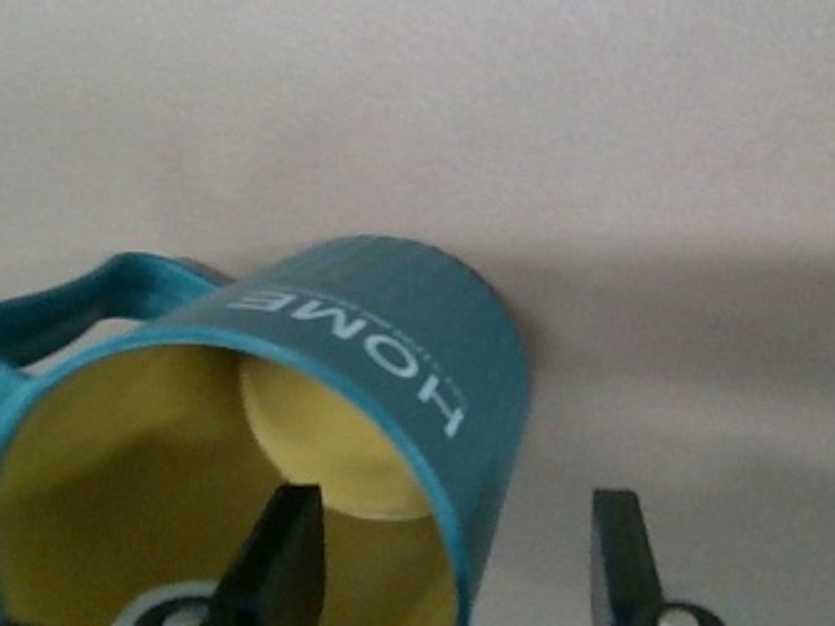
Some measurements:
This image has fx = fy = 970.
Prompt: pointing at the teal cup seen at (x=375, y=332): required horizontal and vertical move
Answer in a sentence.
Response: Jog 1.5 cm to the left and 3.5 cm up.

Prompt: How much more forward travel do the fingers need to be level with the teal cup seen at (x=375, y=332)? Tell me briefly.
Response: 0.7 cm more.

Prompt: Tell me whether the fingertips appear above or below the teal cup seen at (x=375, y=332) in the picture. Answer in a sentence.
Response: The fingertips appear below the teal cup seen at (x=375, y=332) in the picture.

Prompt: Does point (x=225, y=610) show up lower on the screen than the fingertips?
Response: Yes.

